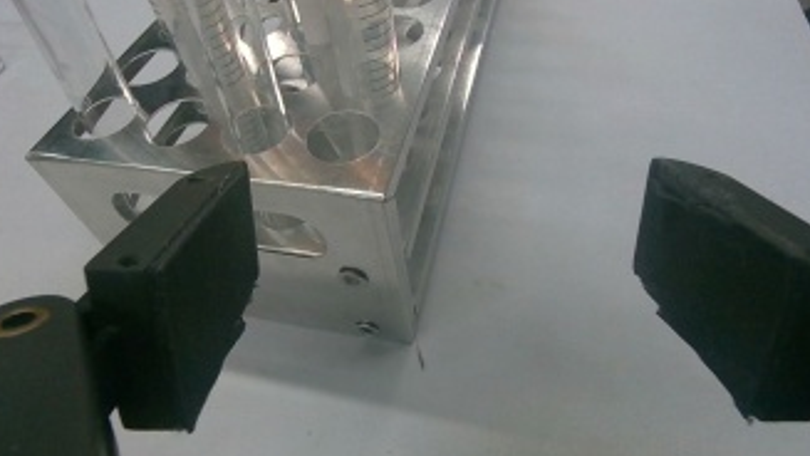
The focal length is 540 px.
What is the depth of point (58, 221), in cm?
22.8
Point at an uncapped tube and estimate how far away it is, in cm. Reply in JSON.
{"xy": [70, 43], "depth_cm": 13.4}
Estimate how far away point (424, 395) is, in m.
0.168
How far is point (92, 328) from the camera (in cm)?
6.8
